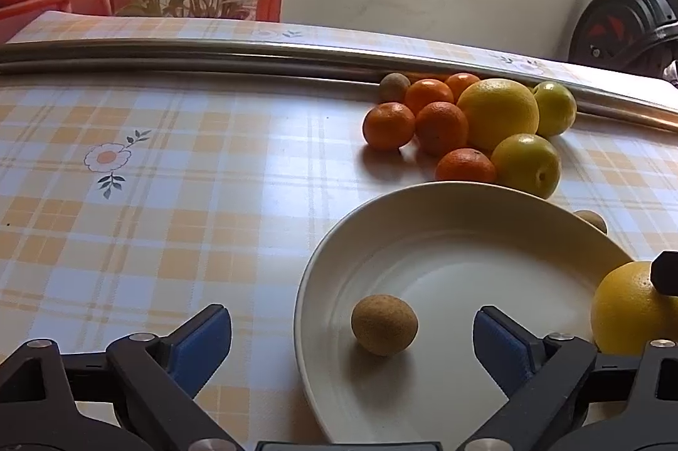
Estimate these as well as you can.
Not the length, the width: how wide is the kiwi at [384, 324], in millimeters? Probably around 28 millimeters.
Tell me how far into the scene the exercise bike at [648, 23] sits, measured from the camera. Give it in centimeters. The exercise bike at [648, 23] sits about 103.5 centimeters away.
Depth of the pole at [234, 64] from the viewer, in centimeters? About 35.9 centimeters from the camera.
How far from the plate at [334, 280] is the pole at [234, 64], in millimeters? ~227 millimeters
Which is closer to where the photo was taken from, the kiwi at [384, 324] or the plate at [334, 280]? The kiwi is nearer.
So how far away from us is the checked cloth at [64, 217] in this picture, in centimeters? Somewhere near 22.6 centimeters.
